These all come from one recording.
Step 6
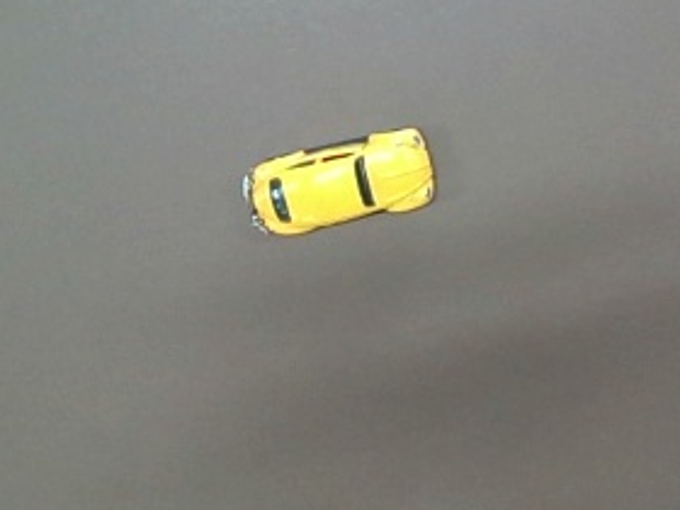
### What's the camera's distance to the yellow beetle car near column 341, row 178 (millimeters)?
535

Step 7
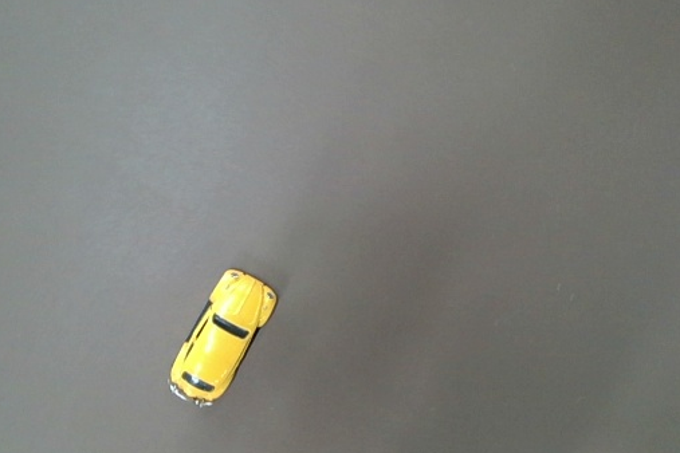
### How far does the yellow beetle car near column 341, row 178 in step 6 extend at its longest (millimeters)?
110

